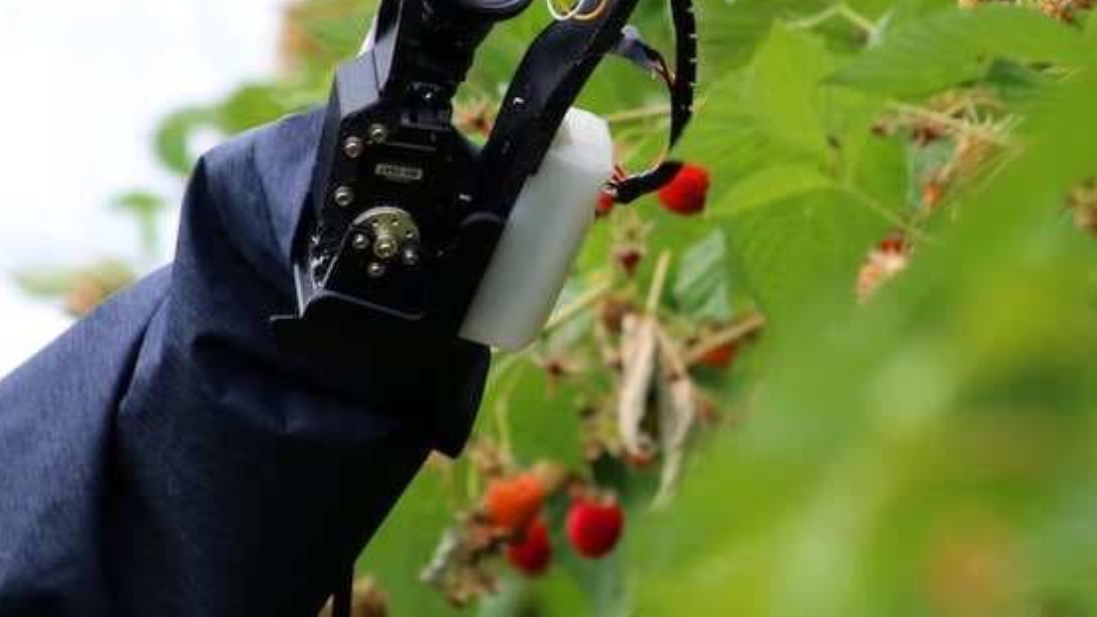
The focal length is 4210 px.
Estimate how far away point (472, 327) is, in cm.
124.2
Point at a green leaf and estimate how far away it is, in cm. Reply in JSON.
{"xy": [958, 48], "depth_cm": 124.4}
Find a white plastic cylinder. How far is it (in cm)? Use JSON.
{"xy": [542, 235], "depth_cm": 122.4}
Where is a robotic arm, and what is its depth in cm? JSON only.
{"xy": [425, 46], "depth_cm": 121.1}
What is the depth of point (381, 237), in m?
1.207
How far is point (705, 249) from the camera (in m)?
1.626
